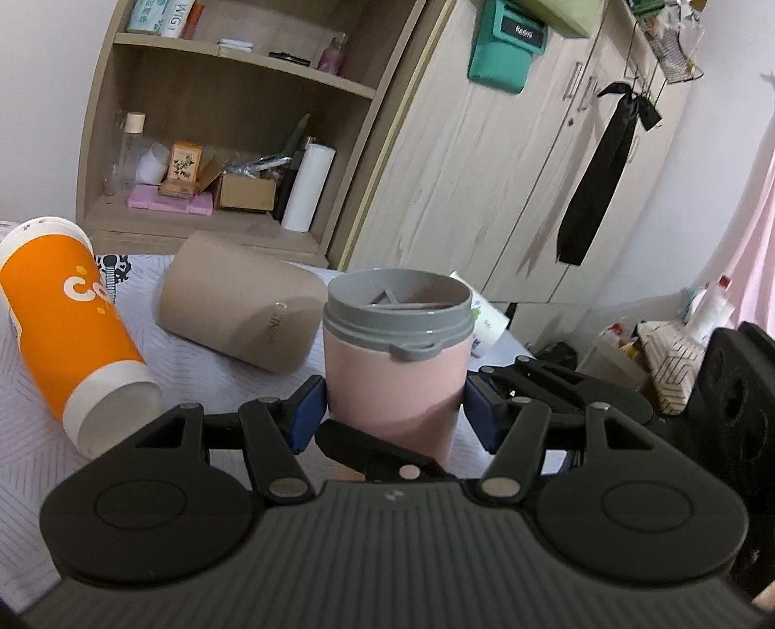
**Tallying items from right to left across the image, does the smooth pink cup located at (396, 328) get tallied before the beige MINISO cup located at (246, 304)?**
yes

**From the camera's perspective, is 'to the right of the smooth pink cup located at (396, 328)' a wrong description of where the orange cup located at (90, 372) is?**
yes

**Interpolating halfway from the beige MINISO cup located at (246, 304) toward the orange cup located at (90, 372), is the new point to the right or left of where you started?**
left

